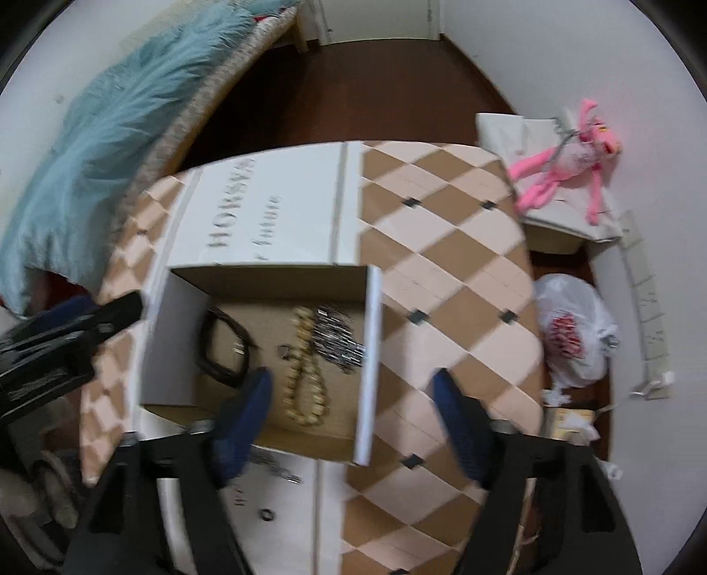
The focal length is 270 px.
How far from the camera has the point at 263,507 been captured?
183 millimetres

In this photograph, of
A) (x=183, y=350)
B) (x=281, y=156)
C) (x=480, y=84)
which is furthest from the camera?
(x=480, y=84)

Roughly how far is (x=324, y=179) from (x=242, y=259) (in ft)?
0.418

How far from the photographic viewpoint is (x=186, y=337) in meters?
0.217

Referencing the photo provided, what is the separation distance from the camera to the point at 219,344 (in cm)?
23.6

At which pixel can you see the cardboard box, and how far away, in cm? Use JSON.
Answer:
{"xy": [370, 354], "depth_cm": 14.8}

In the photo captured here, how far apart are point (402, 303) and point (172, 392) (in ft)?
0.720

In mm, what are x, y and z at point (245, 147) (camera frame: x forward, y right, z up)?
(1013, -473, 687)

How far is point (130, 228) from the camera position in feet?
1.070

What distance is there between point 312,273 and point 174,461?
0.144 m

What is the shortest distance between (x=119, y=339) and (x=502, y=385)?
434 mm

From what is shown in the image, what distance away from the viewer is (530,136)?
22.48 inches

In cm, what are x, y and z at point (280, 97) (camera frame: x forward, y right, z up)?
(114.1, -38.4, 110.1)

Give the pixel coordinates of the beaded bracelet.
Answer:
(305, 376)

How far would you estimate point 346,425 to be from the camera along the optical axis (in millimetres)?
201

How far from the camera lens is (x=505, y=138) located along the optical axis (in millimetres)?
590

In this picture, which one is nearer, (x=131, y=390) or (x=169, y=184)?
(x=131, y=390)

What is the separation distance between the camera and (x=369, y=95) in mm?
1043

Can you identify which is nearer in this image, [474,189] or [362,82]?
[474,189]
